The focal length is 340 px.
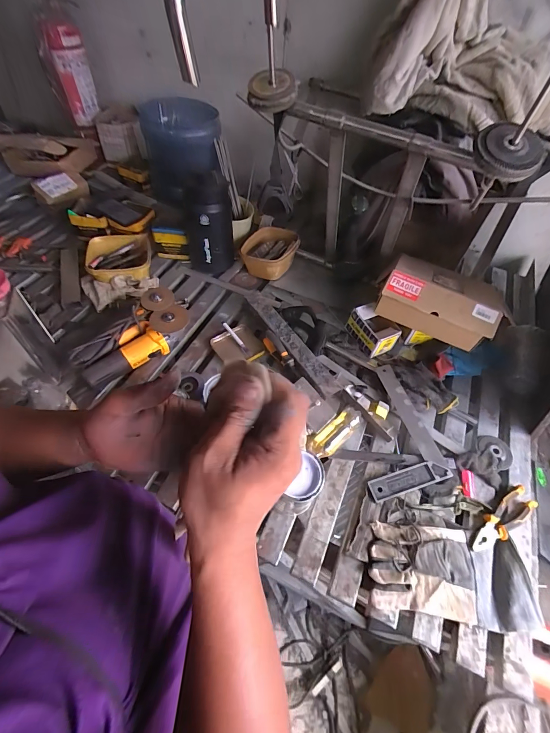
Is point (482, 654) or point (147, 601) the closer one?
point (147, 601)

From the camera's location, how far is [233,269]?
3.592 feet

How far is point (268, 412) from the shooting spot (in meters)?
0.247

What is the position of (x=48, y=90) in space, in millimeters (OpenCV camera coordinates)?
(-821, -1000, 1225)

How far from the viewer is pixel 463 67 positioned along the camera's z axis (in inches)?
32.50

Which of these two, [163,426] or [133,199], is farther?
[133,199]

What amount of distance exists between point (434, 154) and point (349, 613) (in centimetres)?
129.8

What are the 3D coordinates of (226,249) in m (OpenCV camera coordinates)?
(-0.145, -0.353, 1.016)

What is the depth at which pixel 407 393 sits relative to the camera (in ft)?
2.755

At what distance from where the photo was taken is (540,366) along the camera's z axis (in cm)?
83.1

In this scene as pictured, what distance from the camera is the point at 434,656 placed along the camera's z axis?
3.719ft

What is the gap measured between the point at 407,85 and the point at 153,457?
102.5cm

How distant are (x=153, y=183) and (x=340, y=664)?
187.6 centimetres

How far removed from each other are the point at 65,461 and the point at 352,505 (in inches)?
21.45

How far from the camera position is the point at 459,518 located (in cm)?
72.1

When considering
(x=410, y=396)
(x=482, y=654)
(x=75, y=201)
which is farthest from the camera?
(x=75, y=201)

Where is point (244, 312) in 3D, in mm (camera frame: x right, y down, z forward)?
(-90, -157, 983)

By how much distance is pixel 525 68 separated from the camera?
0.784 metres

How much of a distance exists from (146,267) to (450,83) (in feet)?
2.983

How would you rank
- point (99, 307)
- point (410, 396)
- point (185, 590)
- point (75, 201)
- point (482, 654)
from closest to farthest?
point (185, 590) → point (482, 654) → point (410, 396) → point (99, 307) → point (75, 201)

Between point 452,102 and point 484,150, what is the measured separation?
459 mm

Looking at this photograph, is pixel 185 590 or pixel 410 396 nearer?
pixel 185 590

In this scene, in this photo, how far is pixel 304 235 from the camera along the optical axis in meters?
1.339
